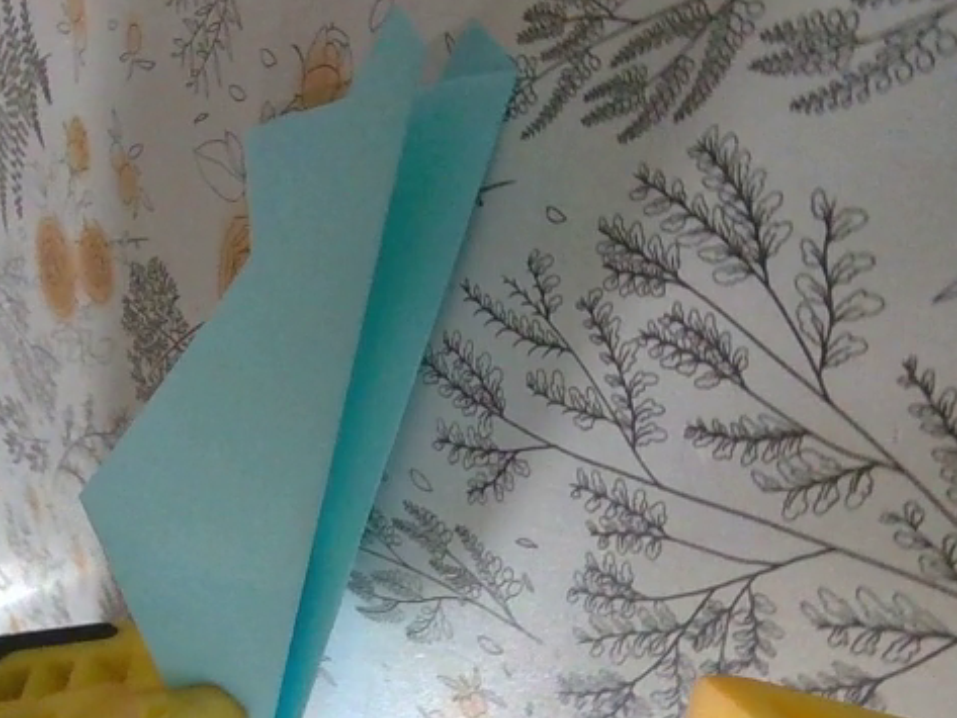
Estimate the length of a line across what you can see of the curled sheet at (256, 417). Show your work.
Real size ≈ 14.7 cm
Endpoints: (167, 682), (391, 17)
Size in the image = sqrt((391 - 167)^2 + (682 - 17)^2) = 702 px
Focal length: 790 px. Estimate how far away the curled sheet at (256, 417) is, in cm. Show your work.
Distance = focal length * real size / size in the image = 790 * 14.7 / 702 = 16.5 cm
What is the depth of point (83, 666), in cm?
18.5
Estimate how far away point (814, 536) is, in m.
0.11
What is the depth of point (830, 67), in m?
0.10
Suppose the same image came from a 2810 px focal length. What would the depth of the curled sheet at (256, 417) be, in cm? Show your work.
Distance = focal length * real size / size in the image = 2810 * 14.7 / 702 = 58.8 cm
